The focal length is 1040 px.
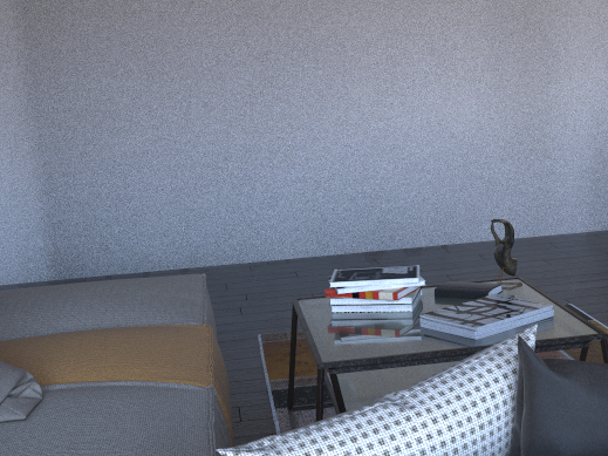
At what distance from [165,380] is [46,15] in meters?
3.75

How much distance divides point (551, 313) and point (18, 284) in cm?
398

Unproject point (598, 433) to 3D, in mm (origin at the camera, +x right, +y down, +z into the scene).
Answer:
(375, 261, 1297)

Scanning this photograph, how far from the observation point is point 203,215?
6132mm

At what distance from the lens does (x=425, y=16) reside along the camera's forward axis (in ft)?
19.9

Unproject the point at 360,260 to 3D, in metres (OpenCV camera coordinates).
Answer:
(0.33, 0.19, 6.00)

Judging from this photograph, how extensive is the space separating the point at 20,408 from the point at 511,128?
14.6 ft

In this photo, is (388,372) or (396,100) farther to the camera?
(396,100)

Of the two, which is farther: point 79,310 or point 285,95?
point 285,95

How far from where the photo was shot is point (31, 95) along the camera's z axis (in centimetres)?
595

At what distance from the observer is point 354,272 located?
3190mm

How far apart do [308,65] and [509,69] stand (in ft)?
3.92

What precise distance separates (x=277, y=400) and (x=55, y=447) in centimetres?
153

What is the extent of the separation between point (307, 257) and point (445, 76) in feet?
4.41

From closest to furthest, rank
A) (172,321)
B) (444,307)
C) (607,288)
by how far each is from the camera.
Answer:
(444,307)
(172,321)
(607,288)

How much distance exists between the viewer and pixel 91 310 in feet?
11.4

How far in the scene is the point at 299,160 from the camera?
20.1 ft

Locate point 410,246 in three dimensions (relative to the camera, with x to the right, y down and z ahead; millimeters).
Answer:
(647, 114, 6278)

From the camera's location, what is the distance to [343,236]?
6229 mm

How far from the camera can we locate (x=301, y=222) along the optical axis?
6.19m

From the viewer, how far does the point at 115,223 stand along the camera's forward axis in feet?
20.0

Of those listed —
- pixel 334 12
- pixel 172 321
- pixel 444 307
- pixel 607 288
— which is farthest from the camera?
pixel 334 12
